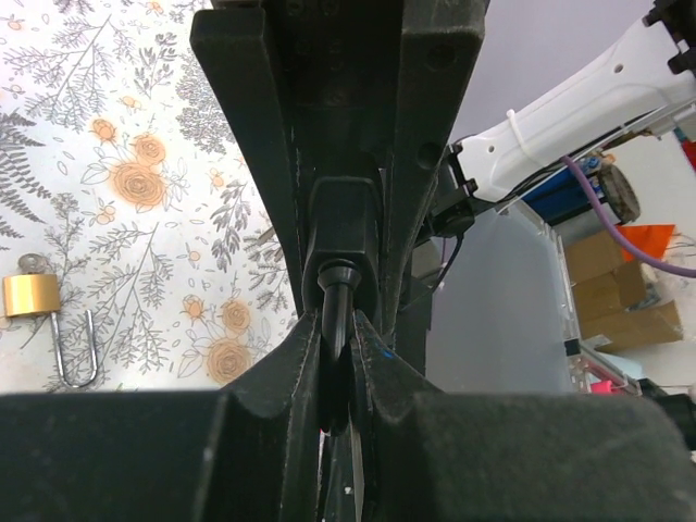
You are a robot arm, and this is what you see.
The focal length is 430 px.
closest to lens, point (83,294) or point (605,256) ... Point (83,294)
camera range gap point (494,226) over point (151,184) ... 41.9 cm
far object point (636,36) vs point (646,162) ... Point (646,162)
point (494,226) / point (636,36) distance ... 47.0 cm
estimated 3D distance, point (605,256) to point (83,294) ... 233.5 cm
